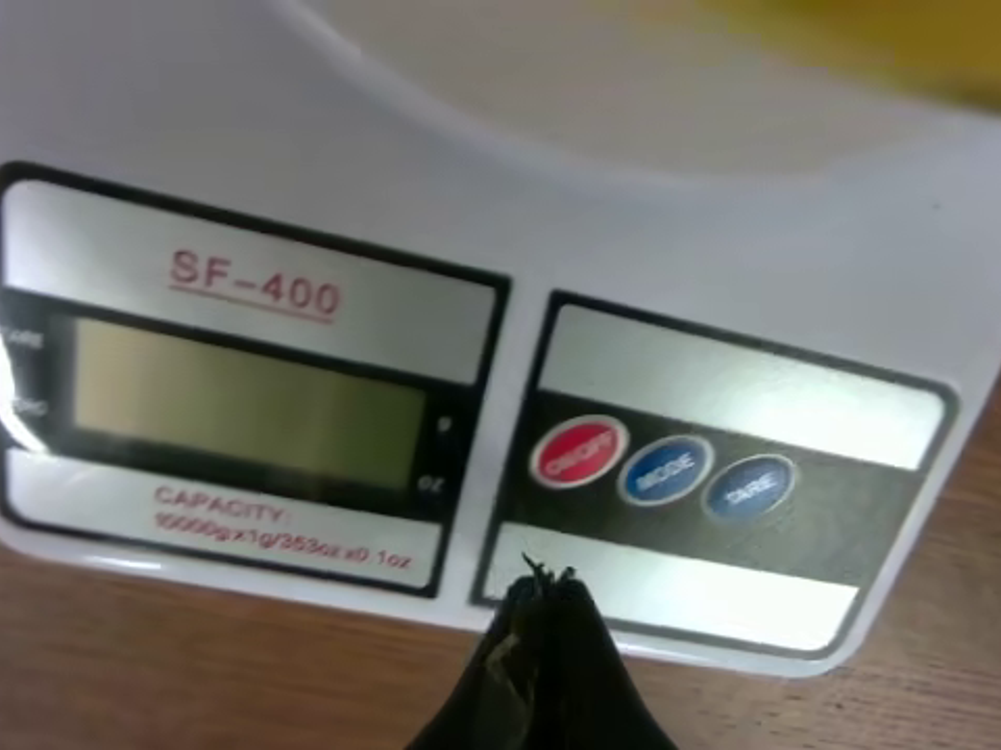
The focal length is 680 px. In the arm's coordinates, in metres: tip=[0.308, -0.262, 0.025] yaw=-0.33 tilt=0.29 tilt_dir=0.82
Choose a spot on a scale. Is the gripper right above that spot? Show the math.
Scale: pixel (386, 351)
Spot straight below the gripper: (543, 558)
Gap right in the picture ≈ -0.024 m
Gap up in the picture ≈ 0.035 m
Picture right, in the arm's axes = (cos(yaw), sin(yaw)) = (cos(-0.33), sin(-0.33)) = (0.946, -0.324)
Picture up, in the arm's axes = (-sin(yaw), cos(yaw)) = (0.324, 0.946)
Move = gap right × picture right + gap up × picture up = -0.024 × (0.946, -0.324) + 0.035 × (0.324, 0.946) = (-0.011, 0.041) m
Target = tip + move = (0.308, -0.262) + (-0.011, 0.041) = (0.297, -0.221) m
Distance to move = √((-0.011)² + 0.041²) = 0.042 m
Lined up (within 0.02 m)? 0.042 ≥ 0.02, so no
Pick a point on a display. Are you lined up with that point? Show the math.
Display: pixel (174, 392)
Spot straight below the gripper: (543, 558)
Gap right in the picture ≈ -0.055 m
Gap up in the picture ≈ 0.030 m
Picture right, in the arm's axes = (cos(yaw), sin(yaw)) = (cos(-0.33), sin(-0.33)) = (0.946, -0.324)
Picture up, in the arm's axes = (-sin(yaw), cos(yaw)) = (0.324, 0.946)
Move = gap right × picture right + gap up × picture up = -0.055 × (0.946, -0.324) + 0.030 × (0.324, 0.946) = (-0.042, 0.046) m
Target = tip + move = (0.308, -0.262) + (-0.042, 0.046) = (0.266, -0.216) m
Distance to move = √((-0.042)² + 0.046²) = 0.062 m
Lined up (within 0.02 m)? 0.062 ≥ 0.02, so no
